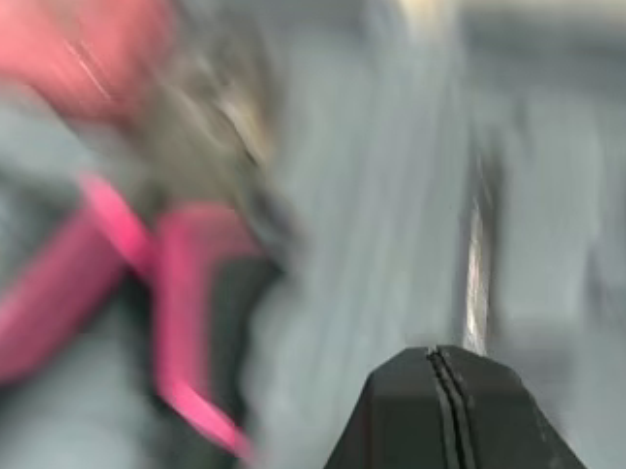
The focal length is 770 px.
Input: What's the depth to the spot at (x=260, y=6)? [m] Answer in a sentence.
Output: The camera sees the spot at (x=260, y=6) at a depth of 0.202 m.
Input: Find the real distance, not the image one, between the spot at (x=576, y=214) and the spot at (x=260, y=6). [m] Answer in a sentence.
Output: The straight-line distance between the spot at (x=576, y=214) and the spot at (x=260, y=6) is 0.098 m.
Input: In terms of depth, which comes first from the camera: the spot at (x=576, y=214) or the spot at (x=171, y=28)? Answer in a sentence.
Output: Between the spot at (x=576, y=214) and the spot at (x=171, y=28), the one that comes first in depth is the spot at (x=576, y=214).
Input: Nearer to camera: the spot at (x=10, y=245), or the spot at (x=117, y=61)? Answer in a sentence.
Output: The spot at (x=10, y=245) and the spot at (x=117, y=61) differ in depth, and the closer of them is the spot at (x=10, y=245).
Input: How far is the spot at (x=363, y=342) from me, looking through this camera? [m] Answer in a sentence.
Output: Along the camera's viewing axis, the spot at (x=363, y=342) is 0.126 m out.
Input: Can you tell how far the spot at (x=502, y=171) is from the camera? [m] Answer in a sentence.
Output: The spot at (x=502, y=171) is at a depth of 0.161 m.
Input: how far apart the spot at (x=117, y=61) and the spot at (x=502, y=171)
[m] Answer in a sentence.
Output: From the spot at (x=117, y=61) to the spot at (x=502, y=171) it is 0.087 m.
